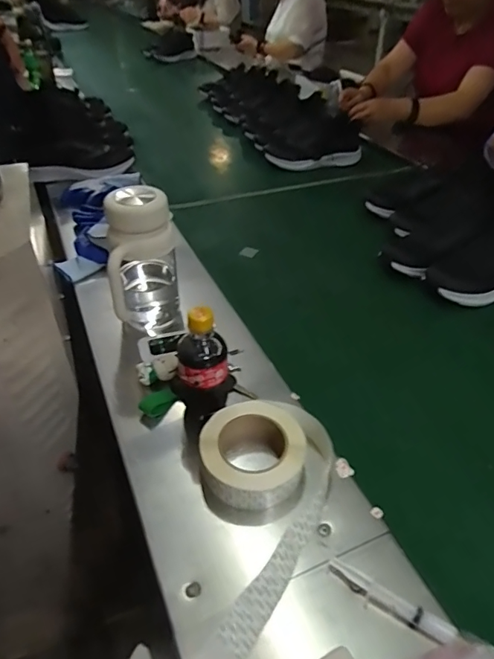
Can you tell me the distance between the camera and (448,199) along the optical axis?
0.97 metres

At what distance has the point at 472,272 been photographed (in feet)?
2.76

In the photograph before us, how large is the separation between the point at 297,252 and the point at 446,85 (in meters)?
1.02

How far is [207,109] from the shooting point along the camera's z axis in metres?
1.73

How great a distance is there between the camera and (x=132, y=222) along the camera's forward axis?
0.63 m

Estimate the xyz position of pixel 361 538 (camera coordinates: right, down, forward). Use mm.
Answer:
(121, 222, 486)

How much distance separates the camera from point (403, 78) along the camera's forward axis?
165.9cm

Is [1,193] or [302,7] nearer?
[1,193]

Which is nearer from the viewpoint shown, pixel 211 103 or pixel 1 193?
pixel 1 193

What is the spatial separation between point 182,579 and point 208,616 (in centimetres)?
4.5

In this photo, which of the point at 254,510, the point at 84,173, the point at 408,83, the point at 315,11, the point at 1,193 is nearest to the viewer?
the point at 254,510

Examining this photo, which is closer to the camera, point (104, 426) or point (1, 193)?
point (1, 193)

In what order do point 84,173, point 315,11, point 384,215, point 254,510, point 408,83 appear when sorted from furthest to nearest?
point 315,11
point 408,83
point 84,173
point 384,215
point 254,510

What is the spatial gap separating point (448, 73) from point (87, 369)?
1449 mm

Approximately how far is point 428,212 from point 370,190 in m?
0.17

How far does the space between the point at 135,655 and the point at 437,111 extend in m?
1.46

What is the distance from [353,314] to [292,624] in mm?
586

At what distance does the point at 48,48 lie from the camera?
1.99 m

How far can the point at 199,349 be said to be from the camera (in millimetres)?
536

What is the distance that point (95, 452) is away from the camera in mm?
931

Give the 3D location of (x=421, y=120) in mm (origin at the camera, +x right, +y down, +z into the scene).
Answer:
(510, -612, 1343)

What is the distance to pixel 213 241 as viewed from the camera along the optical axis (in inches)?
38.91

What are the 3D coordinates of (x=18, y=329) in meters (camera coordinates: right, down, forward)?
(-0.310, 0.001, 0.622)
